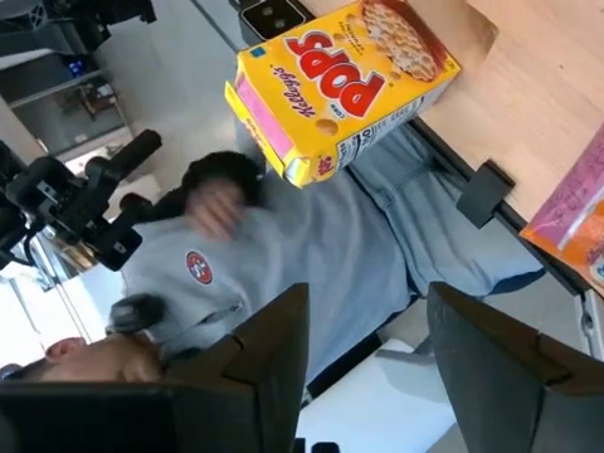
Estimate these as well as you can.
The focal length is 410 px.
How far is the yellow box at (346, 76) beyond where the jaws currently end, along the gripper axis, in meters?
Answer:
I'd say 0.147m.
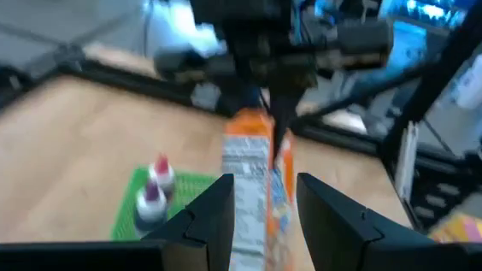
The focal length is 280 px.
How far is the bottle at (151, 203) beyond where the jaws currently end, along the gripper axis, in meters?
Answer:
I'd say 0.131m.
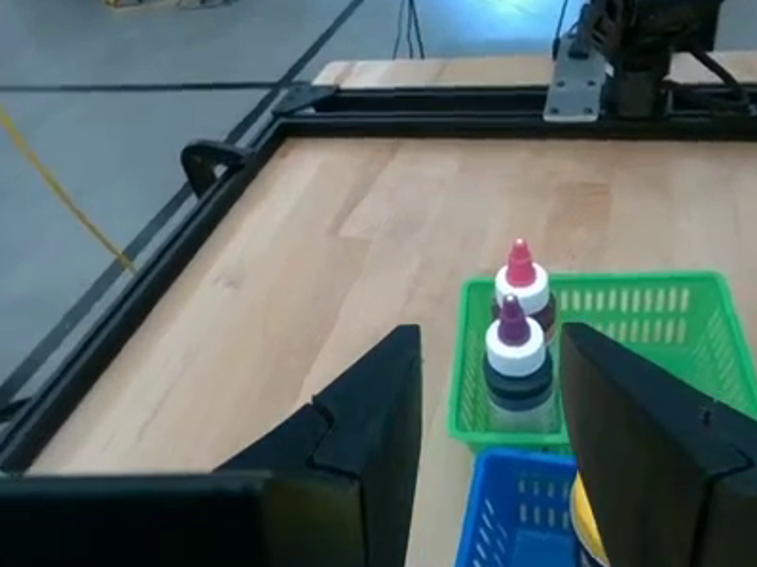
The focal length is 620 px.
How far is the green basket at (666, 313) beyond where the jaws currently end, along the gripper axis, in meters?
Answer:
I'd say 0.233m.
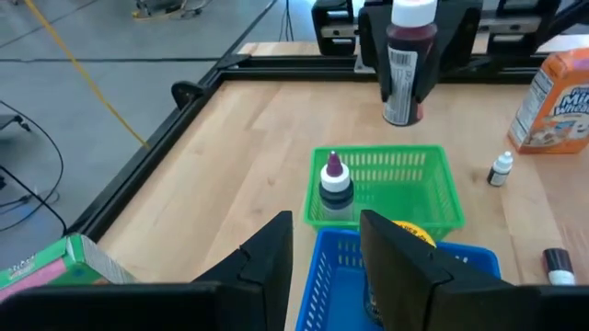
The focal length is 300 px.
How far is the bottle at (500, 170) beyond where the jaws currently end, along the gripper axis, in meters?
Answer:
I'd say 0.225m.
